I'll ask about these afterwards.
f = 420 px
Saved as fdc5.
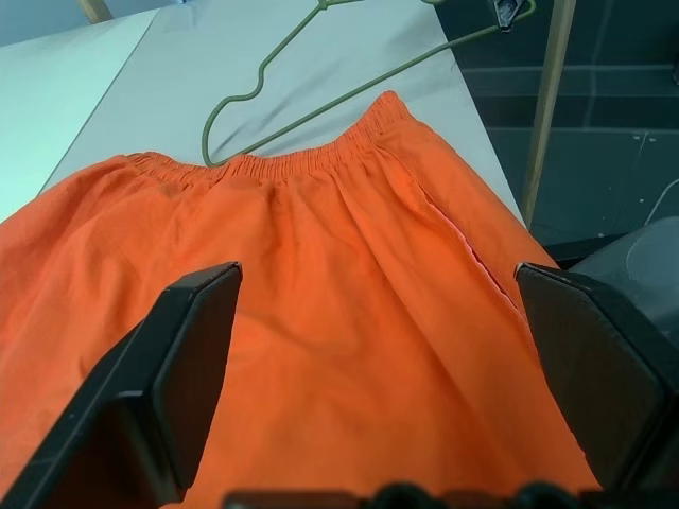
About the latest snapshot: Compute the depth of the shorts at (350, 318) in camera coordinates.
Around 202 mm
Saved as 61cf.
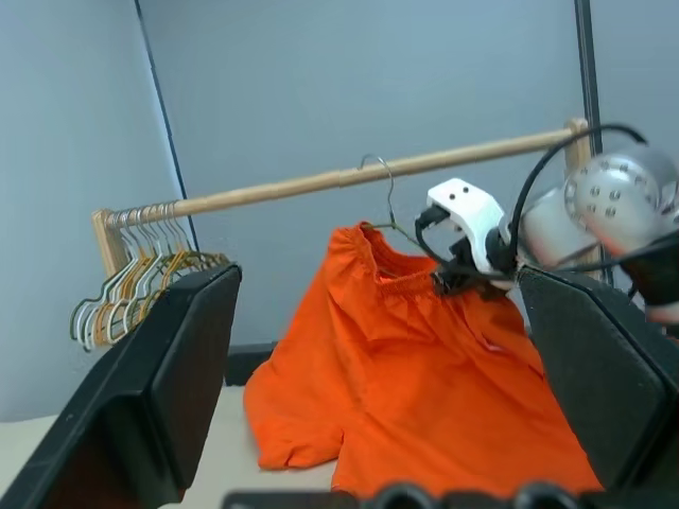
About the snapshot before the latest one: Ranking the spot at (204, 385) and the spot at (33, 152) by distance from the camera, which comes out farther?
The spot at (33, 152)
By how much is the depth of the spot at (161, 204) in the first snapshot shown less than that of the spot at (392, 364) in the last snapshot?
211 mm
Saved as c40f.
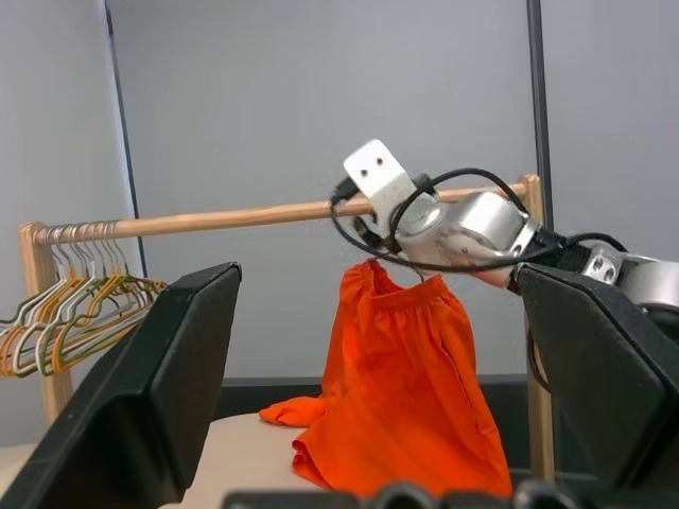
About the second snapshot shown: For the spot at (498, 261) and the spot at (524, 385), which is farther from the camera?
The spot at (524, 385)
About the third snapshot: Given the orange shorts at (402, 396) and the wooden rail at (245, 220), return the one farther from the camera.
The wooden rail
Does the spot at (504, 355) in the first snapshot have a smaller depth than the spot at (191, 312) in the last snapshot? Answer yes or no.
No
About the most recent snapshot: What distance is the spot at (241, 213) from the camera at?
Around 650 mm
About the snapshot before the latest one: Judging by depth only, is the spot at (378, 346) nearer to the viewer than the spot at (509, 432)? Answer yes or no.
No
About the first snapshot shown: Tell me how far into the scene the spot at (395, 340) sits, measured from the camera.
Around 191 mm
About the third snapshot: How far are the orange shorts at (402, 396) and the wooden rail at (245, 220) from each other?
Around 349 mm
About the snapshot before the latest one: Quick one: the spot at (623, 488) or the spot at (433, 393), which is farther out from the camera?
The spot at (433, 393)
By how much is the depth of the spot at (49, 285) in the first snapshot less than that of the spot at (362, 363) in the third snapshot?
246 mm
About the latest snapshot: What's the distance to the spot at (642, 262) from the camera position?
Around 304 mm
